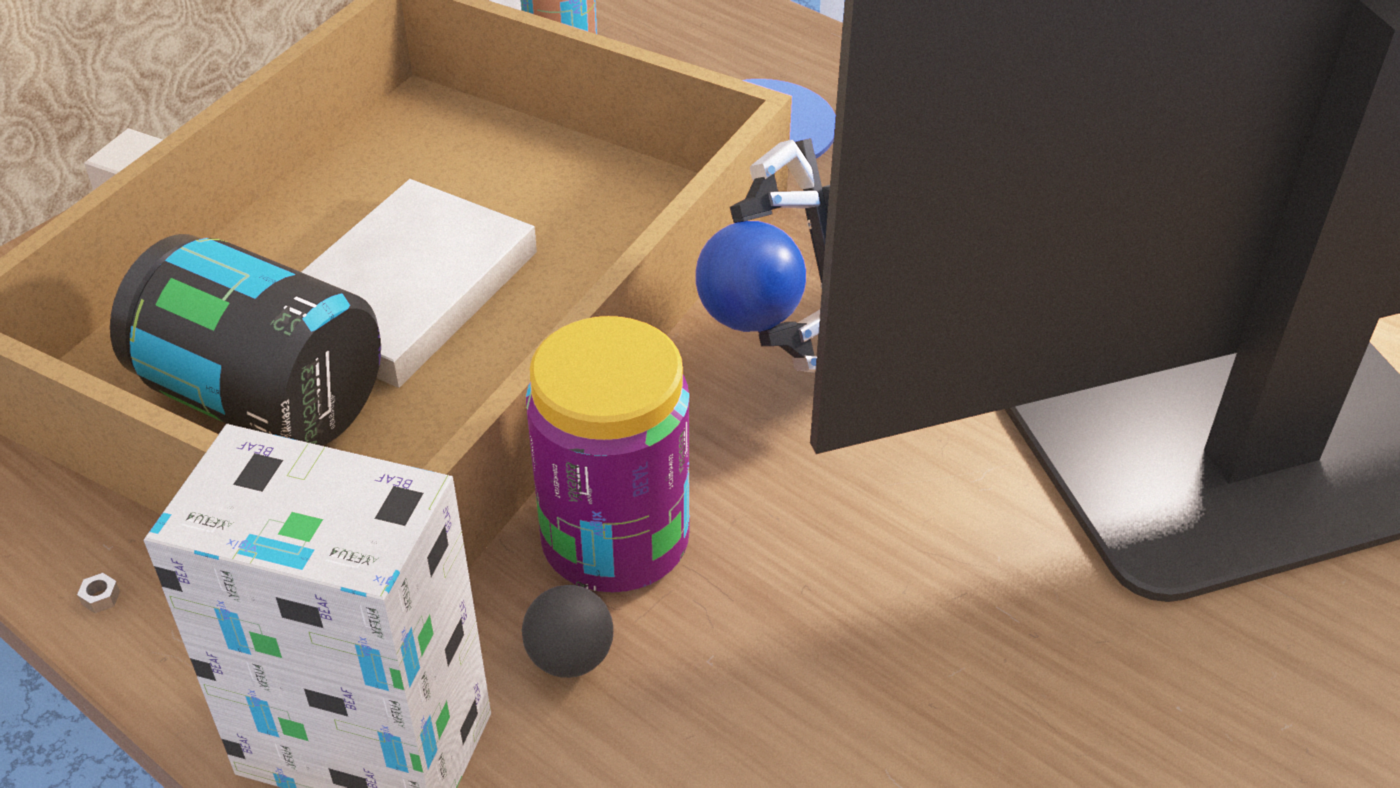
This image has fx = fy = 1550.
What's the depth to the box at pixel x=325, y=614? Around 22.6 inches.
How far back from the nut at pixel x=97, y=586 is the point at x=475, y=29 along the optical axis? Estimated 10.3 inches.
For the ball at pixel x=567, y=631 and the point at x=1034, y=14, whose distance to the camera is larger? The farther one is the ball at pixel x=567, y=631.
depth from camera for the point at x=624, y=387 Its depth is about 27.2 inches.
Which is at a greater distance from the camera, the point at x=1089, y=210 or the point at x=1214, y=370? The point at x=1214, y=370 is the farther one.
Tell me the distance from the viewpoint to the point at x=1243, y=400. About 30.5 inches.
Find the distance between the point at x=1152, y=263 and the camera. I'd estimate 27.8 inches.
